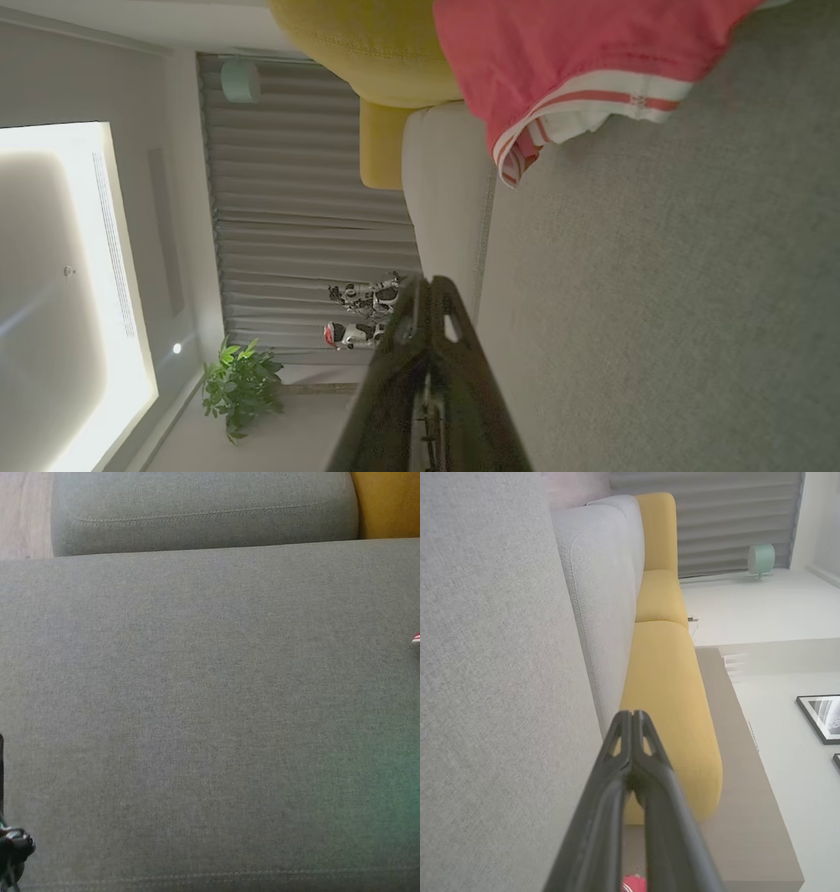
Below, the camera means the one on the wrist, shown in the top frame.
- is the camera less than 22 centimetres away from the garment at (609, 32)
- Yes
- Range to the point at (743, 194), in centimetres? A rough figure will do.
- About 14 centimetres
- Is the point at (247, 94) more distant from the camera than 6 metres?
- No
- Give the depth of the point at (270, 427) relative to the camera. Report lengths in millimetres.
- About 3432 millimetres
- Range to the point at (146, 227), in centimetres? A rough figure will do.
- About 344 centimetres
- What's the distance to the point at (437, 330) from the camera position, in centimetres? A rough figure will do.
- About 8 centimetres
